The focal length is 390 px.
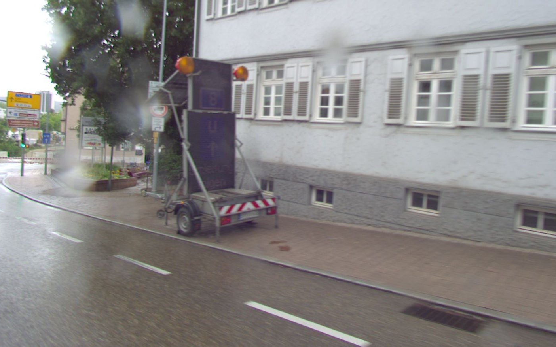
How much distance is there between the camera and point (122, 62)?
647 inches

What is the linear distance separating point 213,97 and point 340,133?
2912mm

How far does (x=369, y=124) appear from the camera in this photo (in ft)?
27.3

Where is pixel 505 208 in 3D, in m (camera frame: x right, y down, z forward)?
(3.86, 0.57, 6.61)

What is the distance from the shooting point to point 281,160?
1009 centimetres

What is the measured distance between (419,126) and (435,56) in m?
1.34

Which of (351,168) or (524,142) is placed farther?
(351,168)

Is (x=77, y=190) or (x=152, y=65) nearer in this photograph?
(x=152, y=65)

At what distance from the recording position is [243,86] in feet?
35.4

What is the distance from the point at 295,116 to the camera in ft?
31.6

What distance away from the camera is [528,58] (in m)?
6.36

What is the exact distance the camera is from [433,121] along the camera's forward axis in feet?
24.6

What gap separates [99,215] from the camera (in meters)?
10.6

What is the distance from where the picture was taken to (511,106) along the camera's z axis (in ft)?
21.3

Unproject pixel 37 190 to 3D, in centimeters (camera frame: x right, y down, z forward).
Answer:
(-1062, 71, 1798)

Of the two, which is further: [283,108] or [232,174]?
[283,108]

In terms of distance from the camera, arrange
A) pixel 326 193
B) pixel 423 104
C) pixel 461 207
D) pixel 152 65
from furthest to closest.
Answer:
pixel 152 65 > pixel 326 193 > pixel 423 104 > pixel 461 207

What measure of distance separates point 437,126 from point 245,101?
5.33 meters

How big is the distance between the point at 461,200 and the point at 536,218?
46.6 inches

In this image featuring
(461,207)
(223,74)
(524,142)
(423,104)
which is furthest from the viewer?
(223,74)

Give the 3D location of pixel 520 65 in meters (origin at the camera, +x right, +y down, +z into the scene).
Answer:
(4.08, -1.77, 6.37)

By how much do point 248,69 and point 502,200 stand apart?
5.73 meters

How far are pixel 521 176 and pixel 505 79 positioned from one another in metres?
1.63
